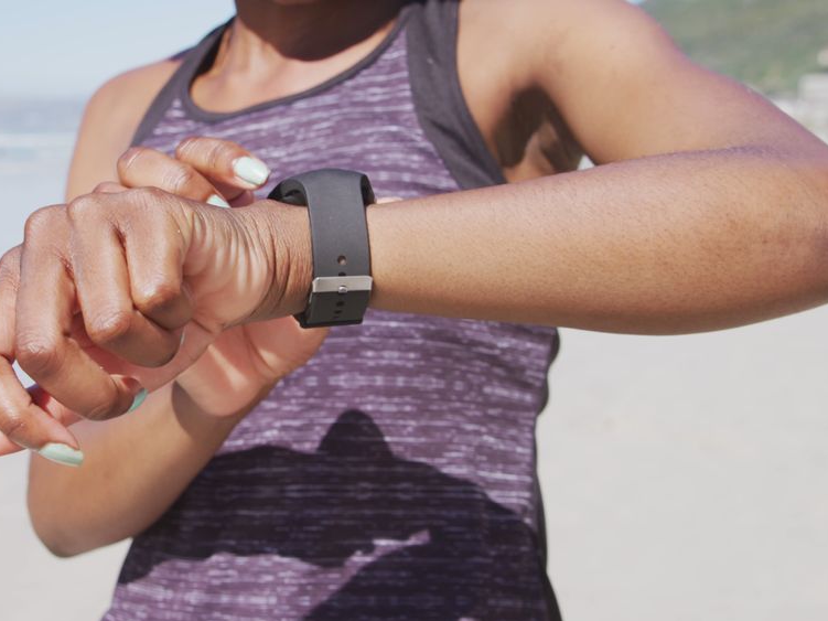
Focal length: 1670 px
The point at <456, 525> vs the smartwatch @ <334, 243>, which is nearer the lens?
The smartwatch @ <334, 243>
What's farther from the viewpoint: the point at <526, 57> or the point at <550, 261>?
The point at <526, 57>
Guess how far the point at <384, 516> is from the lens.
808 mm
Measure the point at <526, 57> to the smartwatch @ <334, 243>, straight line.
223 mm
